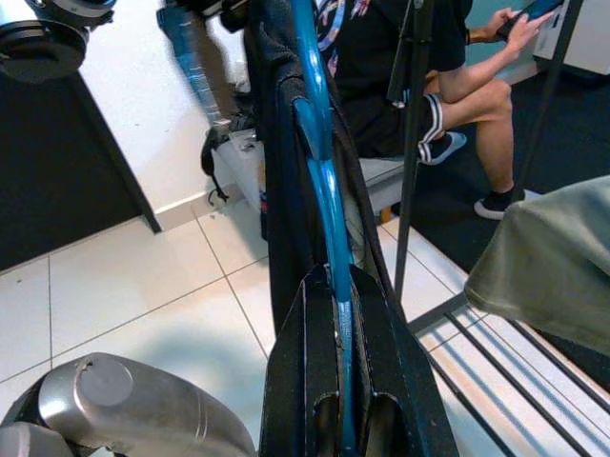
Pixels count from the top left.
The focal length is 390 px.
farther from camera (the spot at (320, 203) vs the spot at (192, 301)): the spot at (192, 301)
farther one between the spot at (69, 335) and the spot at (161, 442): the spot at (69, 335)
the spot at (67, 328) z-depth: 1.054 meters
